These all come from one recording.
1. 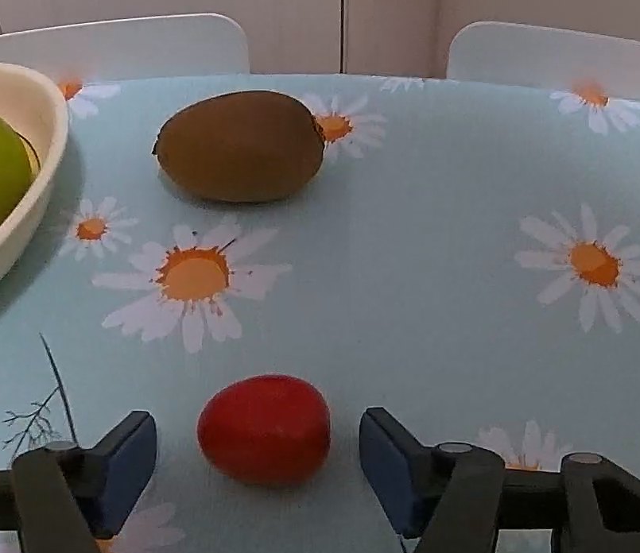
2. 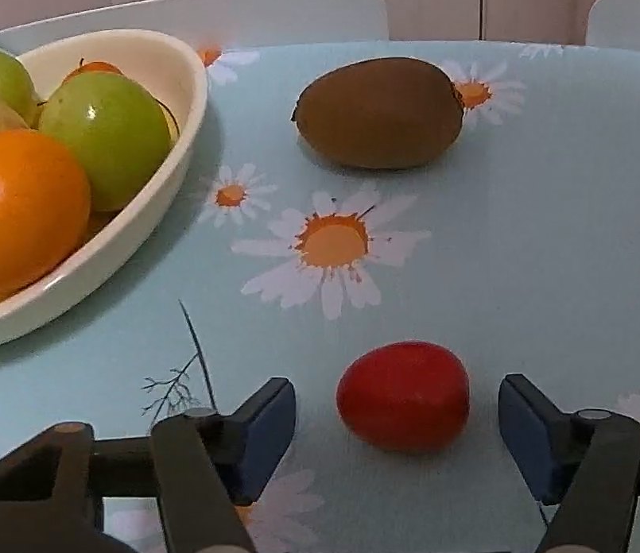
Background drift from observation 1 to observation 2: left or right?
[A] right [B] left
A
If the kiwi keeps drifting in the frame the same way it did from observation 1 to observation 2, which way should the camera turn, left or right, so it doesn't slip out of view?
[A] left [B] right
B
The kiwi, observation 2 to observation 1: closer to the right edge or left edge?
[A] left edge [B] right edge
A
